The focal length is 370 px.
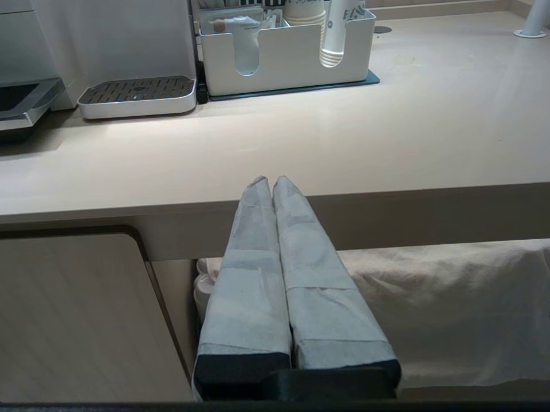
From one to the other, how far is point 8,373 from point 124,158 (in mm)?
506

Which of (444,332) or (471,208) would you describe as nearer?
(471,208)

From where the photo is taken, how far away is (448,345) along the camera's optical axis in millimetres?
792

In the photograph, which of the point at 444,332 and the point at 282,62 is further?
the point at 444,332

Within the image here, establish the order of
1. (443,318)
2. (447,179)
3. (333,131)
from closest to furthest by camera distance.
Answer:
(447,179)
(333,131)
(443,318)

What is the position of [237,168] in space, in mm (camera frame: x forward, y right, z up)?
(477, -49, 48)

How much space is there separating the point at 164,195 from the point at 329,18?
40.5cm

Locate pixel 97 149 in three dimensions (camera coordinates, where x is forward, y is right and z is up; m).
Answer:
(0.519, -0.257, 0.082)

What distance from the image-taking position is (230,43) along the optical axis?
58.5cm

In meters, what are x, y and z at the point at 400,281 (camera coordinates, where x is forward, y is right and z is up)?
(0.756, 0.242, -0.149)

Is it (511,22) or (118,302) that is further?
(511,22)

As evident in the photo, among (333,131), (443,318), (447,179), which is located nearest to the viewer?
(447,179)

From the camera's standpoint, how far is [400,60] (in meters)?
0.751

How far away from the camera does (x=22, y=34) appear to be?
1.720 feet

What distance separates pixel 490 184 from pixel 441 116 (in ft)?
0.541

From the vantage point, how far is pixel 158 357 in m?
0.638

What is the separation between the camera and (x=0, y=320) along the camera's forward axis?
0.542 metres

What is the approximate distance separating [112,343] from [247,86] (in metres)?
0.488

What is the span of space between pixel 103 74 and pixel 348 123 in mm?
423

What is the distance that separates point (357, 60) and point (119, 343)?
2.030 ft

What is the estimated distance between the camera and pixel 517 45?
0.795m

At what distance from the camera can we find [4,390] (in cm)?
69.6

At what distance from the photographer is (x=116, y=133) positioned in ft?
1.816
